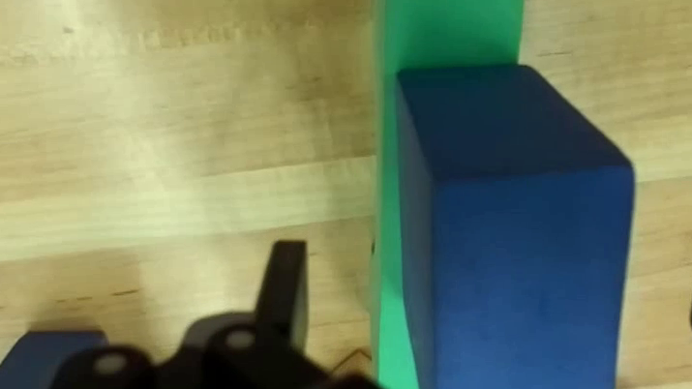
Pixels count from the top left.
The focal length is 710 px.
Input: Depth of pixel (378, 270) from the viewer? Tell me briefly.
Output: Approximately 22.7 cm.
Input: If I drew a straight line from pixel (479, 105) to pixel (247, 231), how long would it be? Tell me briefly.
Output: Looks like 15.9 cm.
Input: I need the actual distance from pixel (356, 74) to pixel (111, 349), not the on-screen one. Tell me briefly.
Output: Somewhere around 17.6 cm.
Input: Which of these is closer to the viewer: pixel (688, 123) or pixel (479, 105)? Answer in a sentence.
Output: Pixel (479, 105) is nearer the lens.
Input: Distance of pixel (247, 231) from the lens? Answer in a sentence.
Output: It's roughly 29.2 cm from the lens.
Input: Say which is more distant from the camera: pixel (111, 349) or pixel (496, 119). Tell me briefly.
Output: Probably pixel (496, 119).
